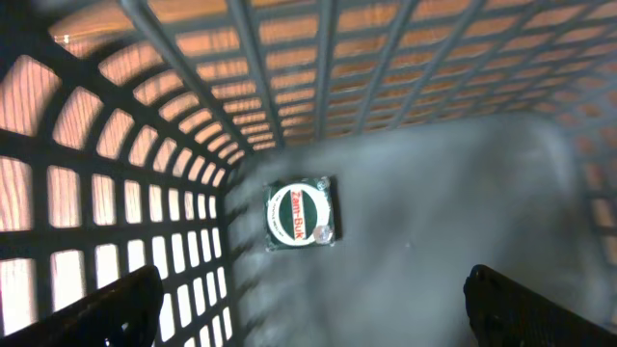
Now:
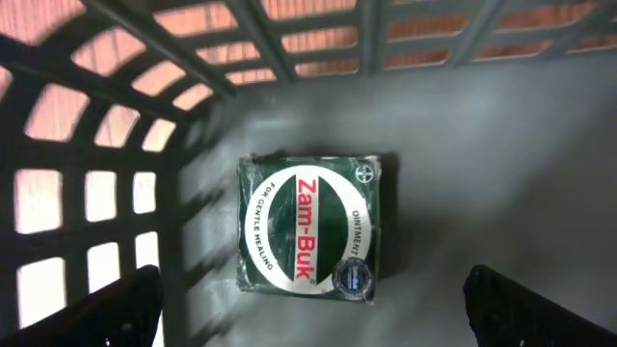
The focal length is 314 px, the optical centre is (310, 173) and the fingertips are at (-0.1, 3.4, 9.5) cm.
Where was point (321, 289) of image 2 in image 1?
[308, 241]
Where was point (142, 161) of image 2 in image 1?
[211, 191]
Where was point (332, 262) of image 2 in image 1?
[312, 228]
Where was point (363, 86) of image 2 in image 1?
[316, 147]
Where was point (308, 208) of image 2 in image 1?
[297, 204]
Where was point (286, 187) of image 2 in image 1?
[286, 196]
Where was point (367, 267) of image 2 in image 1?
[328, 227]
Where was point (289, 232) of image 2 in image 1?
[289, 217]
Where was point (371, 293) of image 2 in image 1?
[332, 239]
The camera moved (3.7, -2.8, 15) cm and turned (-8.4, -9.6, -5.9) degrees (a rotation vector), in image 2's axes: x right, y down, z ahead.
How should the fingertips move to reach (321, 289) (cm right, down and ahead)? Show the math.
Same point in image 1: (308, 241)
Lens distortion: small
Without the rotation = (308, 241) rotated by (8.4, 9.6, 5.9) degrees = (356, 197)
Parallax in y = 197 - 289 = -92 px
Pixels from centre = 197 - 173 = 24 px
Depth = (focal length * move down - pixels from centre * move ahead) / parallax = (314 * (-2.8) - 24 * 15) / (-92) = (-879.2 - 360) / (-92) = -1239.2 / (-92) = 13.5 cm
Right of the camera = (x - centre x) * depth / focal length = (321 - 310) * 13.5 / 314 = 0.5 cm
Down from the camera = (y - centre y) * depth / focal length = (289 - 173) * 13.5 / 314 = 5.0 cm
From the fingertips = (right, down, depth) - fingertips = (0.5, 5.0, 13.5) - (-0.1, 3.4, 9.5) = (0.6, 1.6, 4.0) cm
Is that point where the fingertips would close? no
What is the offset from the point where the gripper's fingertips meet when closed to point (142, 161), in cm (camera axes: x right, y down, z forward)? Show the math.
Same point in image 1: (211, 191)
Lens distortion: small
Without the rotation = (211, 191) rotated by (8.4, 9.6, 5.9) degrees = (267, 138)
Parallax in x = 267 - 142 = 125 px
Pixels from centre = 267 - 310 = -43 px
Depth = (focal length * move right - pixels from centre * move ahead) / parallax = (314 * 3.7 - (-43) * 15) / 125 = (1161.8 - (-645)) / 125 = 1806.8 / 125 = 14.5 cm
Right of the camera = (x - centre x) * depth / focal length = (142 - 310) * 14.5 / 314 = -7.8 cm
Down from the camera = (y - centre y) * depth / focal length = (161 - 173) * 14.5 / 314 = -0.6 cm
From the fingertips = (right, down, depth) - fingertips = (-7.8, -0.6, 14.5) - (-0.1, 3.4, 9.5) = (-7.7, -4.0, 5.0) cm
Is that point where the fingertips would close? no
